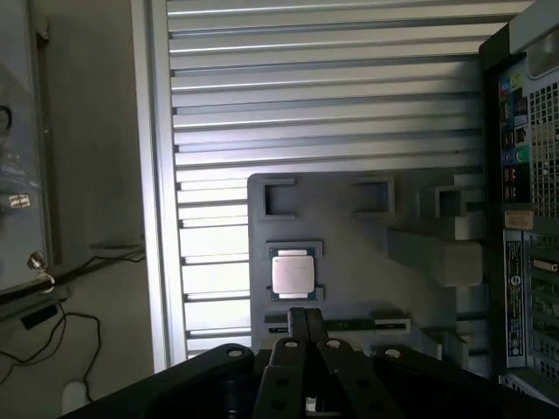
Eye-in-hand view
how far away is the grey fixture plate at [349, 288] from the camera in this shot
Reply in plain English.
Measured from the camera, the grey fixture plate at [349, 288] is 35.1 cm away.
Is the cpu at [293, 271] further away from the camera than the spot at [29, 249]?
no
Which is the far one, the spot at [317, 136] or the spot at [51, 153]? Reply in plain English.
Ranking the spot at [317, 136] and the spot at [51, 153] by depth, the farther comes out as the spot at [51, 153].
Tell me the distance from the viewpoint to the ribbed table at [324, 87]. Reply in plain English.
Measured from the camera, the ribbed table at [324, 87] is 35.4 cm away.
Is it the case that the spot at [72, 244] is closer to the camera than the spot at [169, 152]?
no
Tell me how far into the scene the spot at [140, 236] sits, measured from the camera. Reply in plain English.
From where the picture was taken, the spot at [140, 236] is about 115.6 cm away.
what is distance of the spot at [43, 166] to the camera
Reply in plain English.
The spot at [43, 166] sits 107.4 cm from the camera.
